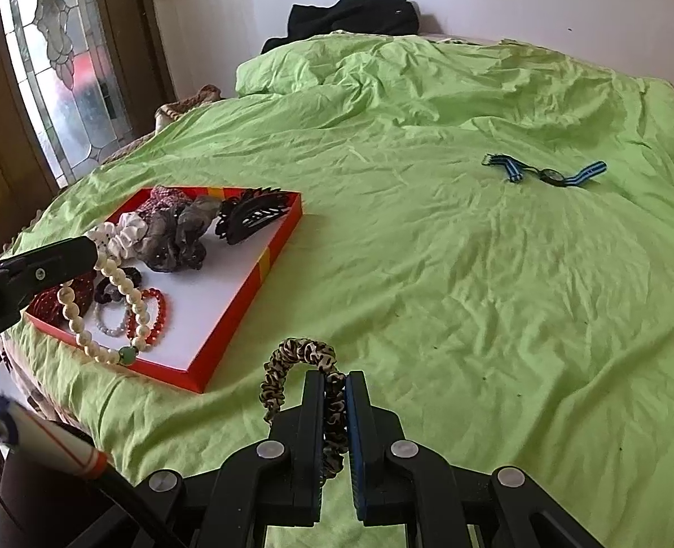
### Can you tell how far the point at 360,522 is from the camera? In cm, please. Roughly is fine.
17cm

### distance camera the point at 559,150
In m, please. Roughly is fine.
0.50m

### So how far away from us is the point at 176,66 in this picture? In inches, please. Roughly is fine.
43in

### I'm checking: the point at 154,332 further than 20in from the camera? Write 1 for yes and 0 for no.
0

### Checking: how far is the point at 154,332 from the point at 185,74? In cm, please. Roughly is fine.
130cm

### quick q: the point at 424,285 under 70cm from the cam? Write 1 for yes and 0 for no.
1

